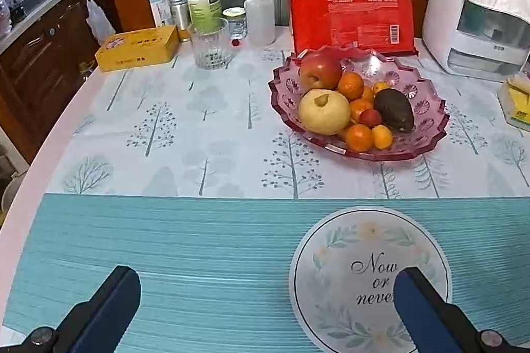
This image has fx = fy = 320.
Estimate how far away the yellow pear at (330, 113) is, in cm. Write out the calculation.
Physical size ≈ 7.3 cm
Opposite edges: (298, 106), (350, 118)
Size in the image = √((350 − 298)² + (118 − 106)²) = 53 px
Distance from the camera = focal length × physical size / size in the image = 320 × 7.3 / 53 = 44.1 cm
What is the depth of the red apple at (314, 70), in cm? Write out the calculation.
Physical size ≈ 6.7 cm
Opposite edges: (299, 71), (342, 69)
Size in the image = √((342 − 299)² + (71 − 69)²) = 43 px
Distance from the camera = focal length × physical size / size in the image = 320 × 6.7 / 43 = 49.9 cm
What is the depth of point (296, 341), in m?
0.30
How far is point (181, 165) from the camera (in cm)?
45.6
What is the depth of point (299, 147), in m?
0.47
